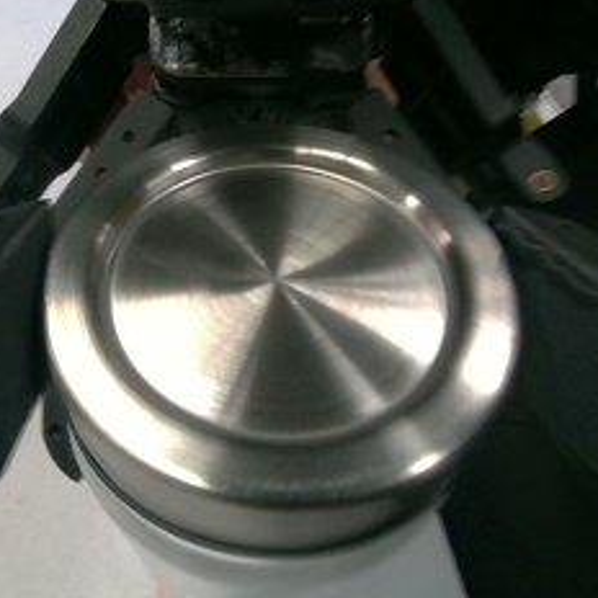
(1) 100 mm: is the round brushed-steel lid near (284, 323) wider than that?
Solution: no
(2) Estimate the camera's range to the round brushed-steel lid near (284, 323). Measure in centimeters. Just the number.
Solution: 8.1
